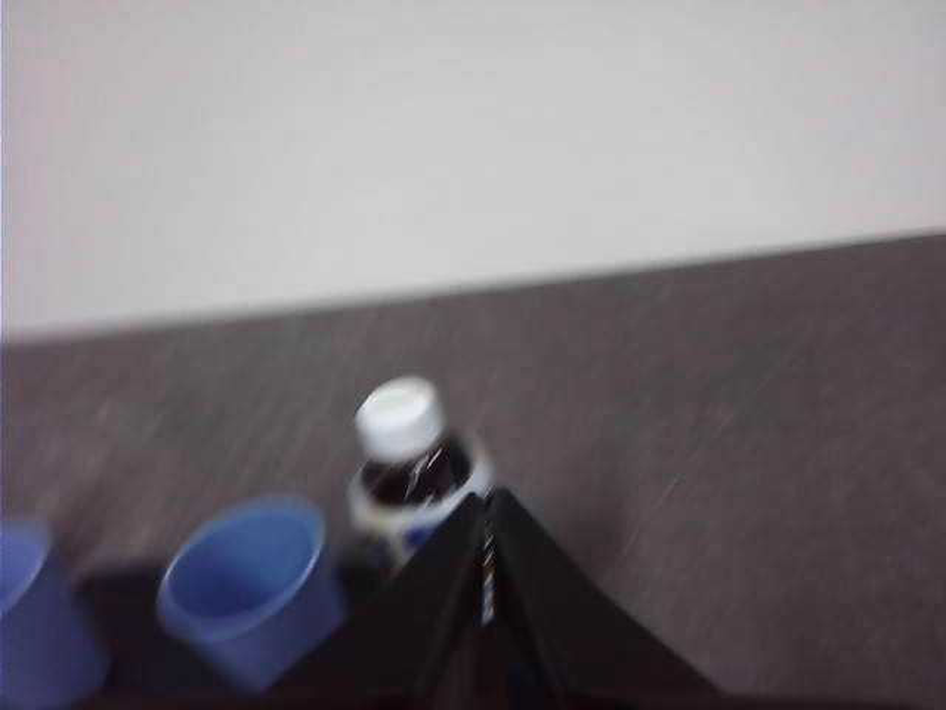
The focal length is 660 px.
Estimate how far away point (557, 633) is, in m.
0.076
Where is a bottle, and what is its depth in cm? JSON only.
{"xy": [422, 466], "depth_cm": 26.5}
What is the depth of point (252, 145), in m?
0.709
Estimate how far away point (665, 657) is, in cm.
7.2
